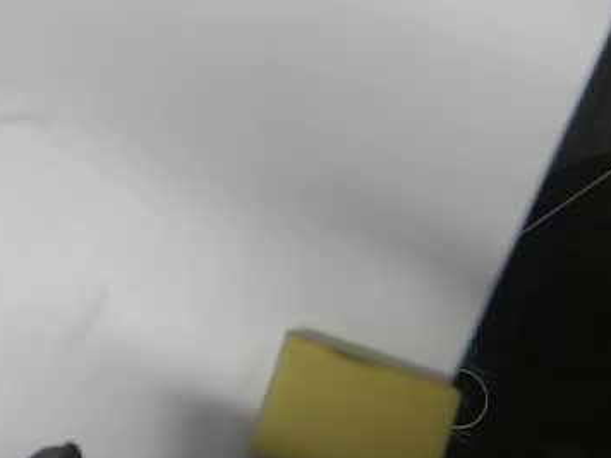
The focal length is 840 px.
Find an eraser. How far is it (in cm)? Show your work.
Pixel: (357, 421)
Opposite edges: (268, 390), (443, 450)
Size in pixels = √((443 − 268)² + (450 − 390)²) = 185 px
Real size ≈ 3.1 cm
Distance = focal length × real size ÷ size in pixels = 840 × 3.1 ÷ 185 = 14.1 cm
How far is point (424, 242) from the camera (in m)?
0.152
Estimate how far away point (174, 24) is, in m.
0.153
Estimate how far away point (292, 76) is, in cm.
15.2
